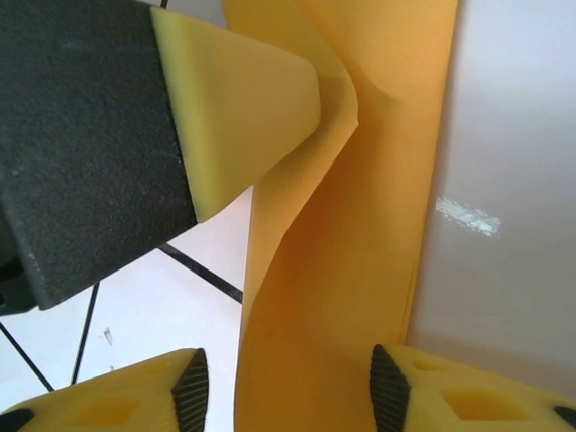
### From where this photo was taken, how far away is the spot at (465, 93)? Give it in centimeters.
9.3 cm

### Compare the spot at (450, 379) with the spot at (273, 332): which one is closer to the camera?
the spot at (450, 379)

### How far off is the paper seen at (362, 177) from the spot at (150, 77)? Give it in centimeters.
6.1 cm

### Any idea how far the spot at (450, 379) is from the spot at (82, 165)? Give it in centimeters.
7.3 cm

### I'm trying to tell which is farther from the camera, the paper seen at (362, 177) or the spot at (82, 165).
the paper seen at (362, 177)

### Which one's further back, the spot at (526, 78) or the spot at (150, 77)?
the spot at (526, 78)

